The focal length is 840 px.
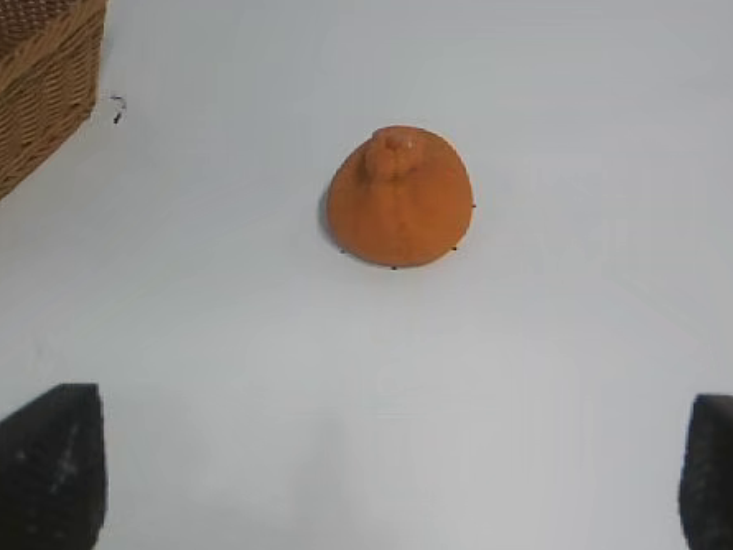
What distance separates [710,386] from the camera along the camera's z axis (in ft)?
1.34

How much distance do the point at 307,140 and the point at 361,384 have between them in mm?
191

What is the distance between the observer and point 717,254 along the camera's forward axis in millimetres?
463

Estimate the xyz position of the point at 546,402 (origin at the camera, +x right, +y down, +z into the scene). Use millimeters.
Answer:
(86, 61, 406)

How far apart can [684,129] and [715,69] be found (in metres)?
0.07

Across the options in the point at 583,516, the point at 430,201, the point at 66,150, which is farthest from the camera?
the point at 66,150

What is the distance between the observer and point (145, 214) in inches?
19.81

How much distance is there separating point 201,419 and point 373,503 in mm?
93

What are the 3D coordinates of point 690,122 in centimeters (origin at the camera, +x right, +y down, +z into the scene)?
(21.0, -9.9, 53.9)

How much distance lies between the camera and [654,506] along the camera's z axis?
369 mm

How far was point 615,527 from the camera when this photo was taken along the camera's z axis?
36.4 cm

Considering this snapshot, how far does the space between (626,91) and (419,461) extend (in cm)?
31.2

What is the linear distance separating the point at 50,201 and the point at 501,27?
341 millimetres

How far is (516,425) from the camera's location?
15.68 inches

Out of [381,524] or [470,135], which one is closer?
[381,524]

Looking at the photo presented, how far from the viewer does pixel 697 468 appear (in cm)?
11.8

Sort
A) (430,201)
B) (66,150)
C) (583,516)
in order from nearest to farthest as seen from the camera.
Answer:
(583,516) → (430,201) → (66,150)

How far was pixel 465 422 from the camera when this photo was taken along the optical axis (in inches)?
15.77

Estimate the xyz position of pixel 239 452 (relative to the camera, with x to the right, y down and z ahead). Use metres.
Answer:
(-0.058, 0.081, 0.397)

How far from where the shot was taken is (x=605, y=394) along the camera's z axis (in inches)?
16.01

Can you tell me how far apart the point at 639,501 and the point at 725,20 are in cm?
40.7
